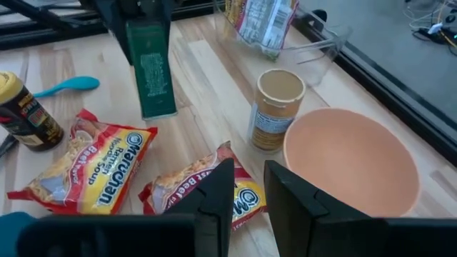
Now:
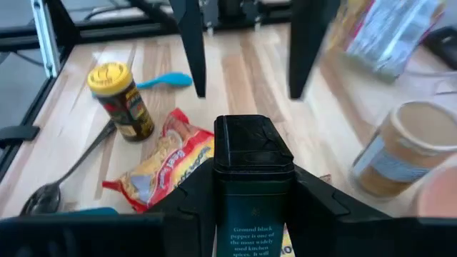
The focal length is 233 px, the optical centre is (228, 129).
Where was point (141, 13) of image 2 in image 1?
[26, 19]
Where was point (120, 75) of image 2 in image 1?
[6, 83]
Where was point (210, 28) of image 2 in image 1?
[110, 28]
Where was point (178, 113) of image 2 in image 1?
[85, 114]
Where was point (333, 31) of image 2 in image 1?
[224, 23]
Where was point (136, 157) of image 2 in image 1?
[48, 165]
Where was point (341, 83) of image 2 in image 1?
[237, 66]
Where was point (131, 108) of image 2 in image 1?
[29, 115]
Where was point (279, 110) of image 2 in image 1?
[186, 96]
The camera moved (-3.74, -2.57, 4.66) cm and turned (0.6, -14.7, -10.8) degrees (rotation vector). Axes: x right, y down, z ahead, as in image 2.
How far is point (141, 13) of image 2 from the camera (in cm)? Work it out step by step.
Match in image 1: (26, 19)
Lens distortion: small
Without the rotation = (26, 19) rotated by (-0.6, 14.7, 10.8) degrees = (132, 13)
Shift in x = 132 − 141 = -9 px, too small to triangulate
Depth by eye ≈ 56.2 cm
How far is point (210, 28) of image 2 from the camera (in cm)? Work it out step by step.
Match in image 1: (110, 28)
Lens distortion: small
Without the rotation = (110, 28) rotated by (-0.6, 14.7, 10.8) degrees = (196, 25)
Shift in x = 196 − 210 = -14 px
Pixels from centre = 196 − 228 = -32 px
Depth = (focal length × move right − pixels from centre × move ahead) ÷ shift = (233 × (-3.74) − (-32) × 4.66) ÷ (-14) = (-871.42 − (-149.12)) ÷ (-14) = -722.3 ÷ (-14) = 51.6 cm
